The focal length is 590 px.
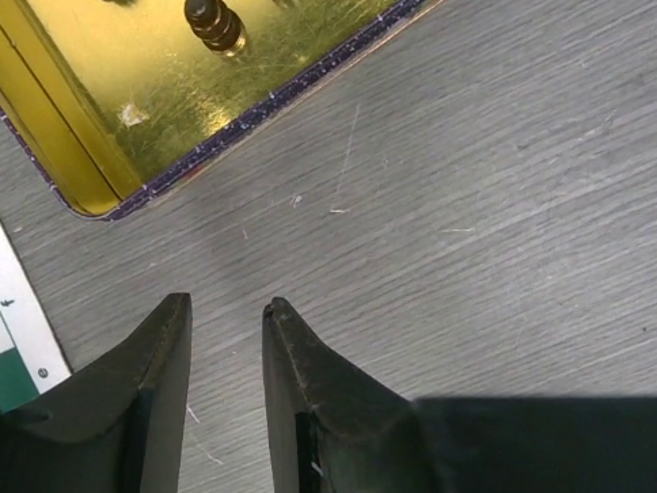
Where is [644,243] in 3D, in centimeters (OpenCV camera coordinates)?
(11.9, -0.1, 24.6)

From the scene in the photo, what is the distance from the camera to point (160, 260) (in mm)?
247

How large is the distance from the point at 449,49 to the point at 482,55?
0.041 feet

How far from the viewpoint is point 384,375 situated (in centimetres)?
25.4

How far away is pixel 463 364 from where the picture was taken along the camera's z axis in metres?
0.253

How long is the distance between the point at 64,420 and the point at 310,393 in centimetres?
3.3

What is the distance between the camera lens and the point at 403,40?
0.770 feet

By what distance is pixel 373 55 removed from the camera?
235 mm

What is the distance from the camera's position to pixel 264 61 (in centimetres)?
23.4

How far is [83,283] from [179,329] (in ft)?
0.514

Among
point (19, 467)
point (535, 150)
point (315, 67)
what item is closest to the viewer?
point (19, 467)

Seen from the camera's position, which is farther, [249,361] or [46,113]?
[249,361]

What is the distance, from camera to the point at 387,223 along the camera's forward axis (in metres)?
0.245

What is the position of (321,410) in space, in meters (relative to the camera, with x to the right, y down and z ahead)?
(-0.001, 0.021, 0.075)

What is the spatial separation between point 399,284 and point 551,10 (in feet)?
0.389

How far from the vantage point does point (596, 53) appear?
23.6 centimetres

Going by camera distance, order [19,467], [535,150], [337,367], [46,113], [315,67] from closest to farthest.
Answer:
[19,467], [337,367], [315,67], [46,113], [535,150]

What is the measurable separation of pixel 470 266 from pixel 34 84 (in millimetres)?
191

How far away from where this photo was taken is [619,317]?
0.820ft

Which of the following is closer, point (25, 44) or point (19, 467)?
point (19, 467)

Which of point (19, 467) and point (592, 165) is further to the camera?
point (592, 165)

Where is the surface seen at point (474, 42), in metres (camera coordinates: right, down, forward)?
(0.055, -0.078, 0.235)

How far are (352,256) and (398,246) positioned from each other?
0.019 meters
